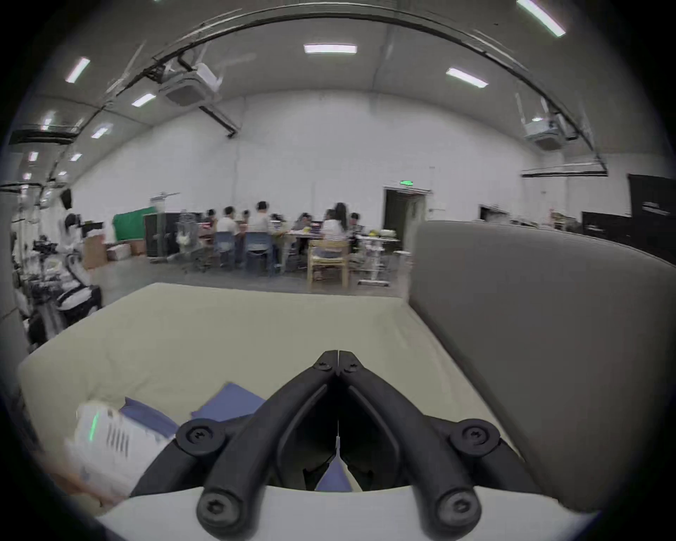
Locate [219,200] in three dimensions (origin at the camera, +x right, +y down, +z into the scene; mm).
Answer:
(-3615, -2150, 5198)

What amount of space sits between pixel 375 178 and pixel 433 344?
570.6 cm

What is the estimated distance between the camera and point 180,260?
3.23 meters

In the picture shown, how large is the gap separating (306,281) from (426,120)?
255.10 inches

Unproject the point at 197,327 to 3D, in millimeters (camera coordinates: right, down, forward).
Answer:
(-623, 250, 730)

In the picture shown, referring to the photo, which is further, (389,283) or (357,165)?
(357,165)

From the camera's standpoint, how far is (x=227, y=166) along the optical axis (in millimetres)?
4965

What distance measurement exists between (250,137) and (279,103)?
55.77 inches

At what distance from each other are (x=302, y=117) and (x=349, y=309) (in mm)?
6174

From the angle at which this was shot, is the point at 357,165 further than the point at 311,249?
Yes

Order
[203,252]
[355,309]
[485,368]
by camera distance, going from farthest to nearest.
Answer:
[203,252] > [355,309] > [485,368]

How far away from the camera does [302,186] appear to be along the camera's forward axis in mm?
5377

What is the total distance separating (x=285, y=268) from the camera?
3.85m

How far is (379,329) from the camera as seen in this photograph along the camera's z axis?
867mm

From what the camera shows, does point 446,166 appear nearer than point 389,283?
No

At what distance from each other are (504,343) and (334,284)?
279.3 cm

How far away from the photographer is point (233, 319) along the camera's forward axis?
848 mm

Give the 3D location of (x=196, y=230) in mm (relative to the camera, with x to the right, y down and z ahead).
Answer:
(-2869, -820, 3394)

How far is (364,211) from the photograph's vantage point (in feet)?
18.80

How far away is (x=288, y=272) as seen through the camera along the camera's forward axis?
3632mm

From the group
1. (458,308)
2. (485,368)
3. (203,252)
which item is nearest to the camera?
(485,368)

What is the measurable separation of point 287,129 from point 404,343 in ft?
20.75

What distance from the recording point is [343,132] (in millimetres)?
5039
